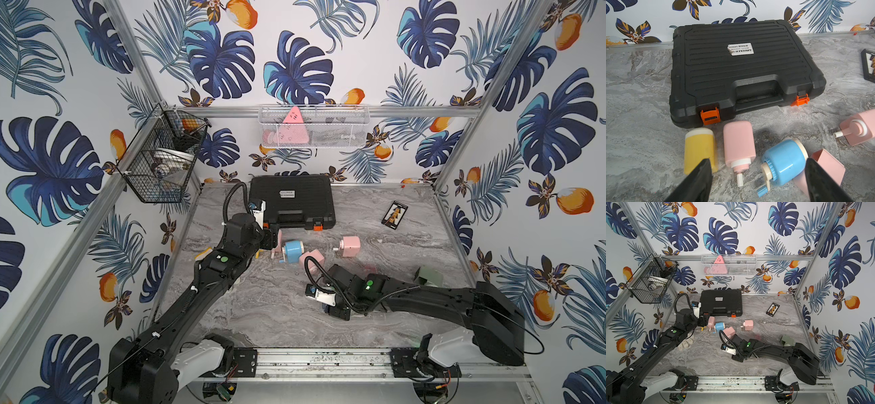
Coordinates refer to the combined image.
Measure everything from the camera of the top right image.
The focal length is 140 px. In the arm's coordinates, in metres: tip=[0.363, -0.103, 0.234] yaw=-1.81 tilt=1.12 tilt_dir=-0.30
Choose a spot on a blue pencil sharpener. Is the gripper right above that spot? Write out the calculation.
Blue pencil sharpener: at (785, 162)
Going straight down, the gripper lands at: (743, 188)
Error right in the image ≈ 0.062 m
Error up in the image ≈ 0.030 m
Image right, in the arm's axes = (cos(yaw), sin(yaw)) = (cos(-1.81), sin(-1.81)) = (-0.237, -0.972)
Image up, in the arm's axes = (-sin(yaw), cos(yaw)) = (0.972, -0.237)
Move = error right × image right + error up × image up = 0.062 × (-0.237, -0.972) + 0.030 × (0.972, -0.237) = (0.014, -0.067) m
Target = tip + move = (0.363, -0.103) + (0.014, -0.067) = (0.377, -0.170) m
Distance to move = √(0.014² + (-0.067)²) = 0.068 m
Lined up (within 0.02 m)? 0.068 ≥ 0.02, so no
